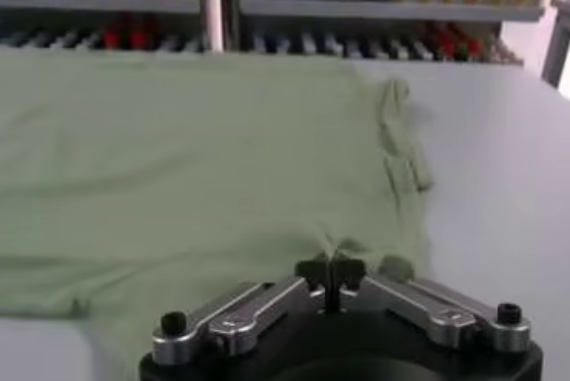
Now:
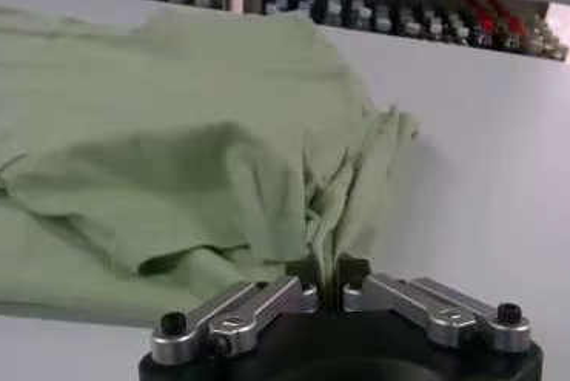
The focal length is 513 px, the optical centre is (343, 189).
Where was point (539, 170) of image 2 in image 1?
[507, 145]
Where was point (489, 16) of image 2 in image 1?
[449, 40]
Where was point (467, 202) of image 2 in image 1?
[456, 171]
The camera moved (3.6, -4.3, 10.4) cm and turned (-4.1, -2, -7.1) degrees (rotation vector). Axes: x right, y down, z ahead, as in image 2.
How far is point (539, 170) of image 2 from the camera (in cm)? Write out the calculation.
Same point in image 1: (507, 145)
Lens distortion: small
Without the rotation = (507, 145) rotated by (4.1, 2, 7.1) degrees = (535, 129)
Parallax in y = 129 − 170 = -41 px
Pixels from centre = 129 − 189 = -60 px
Depth = (focal length × move down − pixels from centre × move ahead) ÷ parallax = (513 × (-4.3) − (-60) × 10.4) ÷ (-41) = (-2205.9 − (-624)) ÷ (-41) = -1581.9 ÷ (-41) = 38.6 cm
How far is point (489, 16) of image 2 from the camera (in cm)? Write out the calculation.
Same point in image 1: (449, 40)
Lens distortion: small
Without the rotation = (449, 40) rotated by (4.1, 2, 7.1) degrees = (491, 14)
Parallax in x = 491 − 489 = 2 px, too small to triangulate
Depth ≈ 148.2 cm
